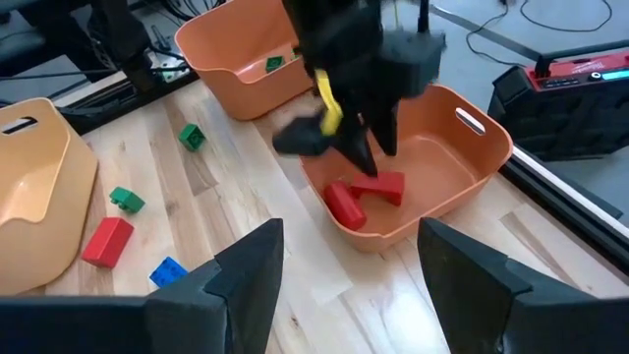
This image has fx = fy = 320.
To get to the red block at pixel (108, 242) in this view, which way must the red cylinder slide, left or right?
left
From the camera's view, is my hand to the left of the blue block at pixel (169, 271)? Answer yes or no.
No.
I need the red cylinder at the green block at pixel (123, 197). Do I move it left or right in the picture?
left
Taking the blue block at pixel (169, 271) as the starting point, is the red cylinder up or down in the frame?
up
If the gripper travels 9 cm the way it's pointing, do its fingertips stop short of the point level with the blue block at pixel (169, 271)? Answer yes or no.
Yes.
